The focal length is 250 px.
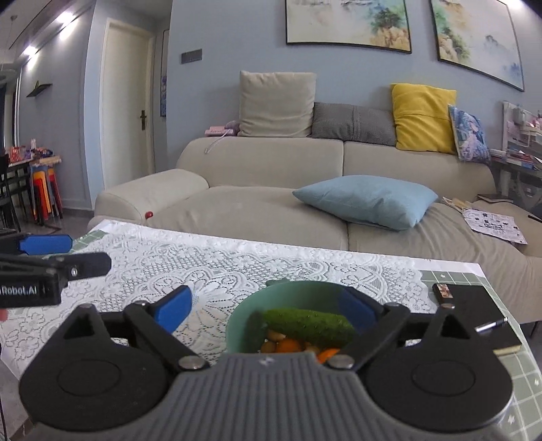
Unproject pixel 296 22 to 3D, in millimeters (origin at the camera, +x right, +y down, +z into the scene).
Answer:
(178, -1276, 1182)

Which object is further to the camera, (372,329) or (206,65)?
(206,65)

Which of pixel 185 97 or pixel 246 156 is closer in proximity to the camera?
pixel 246 156

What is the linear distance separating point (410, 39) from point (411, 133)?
67.5 cm

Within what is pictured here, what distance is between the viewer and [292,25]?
1197 millimetres

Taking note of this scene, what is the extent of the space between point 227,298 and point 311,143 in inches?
43.28

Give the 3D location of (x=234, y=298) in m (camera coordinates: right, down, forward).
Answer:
(-0.059, 0.125, 0.443)

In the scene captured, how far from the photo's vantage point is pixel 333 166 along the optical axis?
1.277 metres

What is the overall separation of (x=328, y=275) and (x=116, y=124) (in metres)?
2.793

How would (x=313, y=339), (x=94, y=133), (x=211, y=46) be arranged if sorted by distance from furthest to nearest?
(x=94, y=133) → (x=211, y=46) → (x=313, y=339)

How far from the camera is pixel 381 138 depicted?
4.013ft

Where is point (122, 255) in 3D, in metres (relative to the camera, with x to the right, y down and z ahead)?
(-0.378, 0.069, 0.585)

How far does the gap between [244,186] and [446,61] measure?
1.533 meters

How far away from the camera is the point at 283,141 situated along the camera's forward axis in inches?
53.32

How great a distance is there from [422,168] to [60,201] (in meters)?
3.232

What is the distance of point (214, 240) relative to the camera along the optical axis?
2.230 ft

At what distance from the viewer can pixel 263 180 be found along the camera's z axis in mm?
1360

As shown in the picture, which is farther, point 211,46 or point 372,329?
point 211,46

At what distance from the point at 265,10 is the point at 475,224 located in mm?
1705

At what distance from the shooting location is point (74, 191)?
209.2 cm

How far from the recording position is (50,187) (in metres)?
1.948

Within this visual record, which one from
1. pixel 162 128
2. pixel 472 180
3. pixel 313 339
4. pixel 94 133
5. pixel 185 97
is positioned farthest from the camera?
pixel 162 128

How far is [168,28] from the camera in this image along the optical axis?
2230 mm
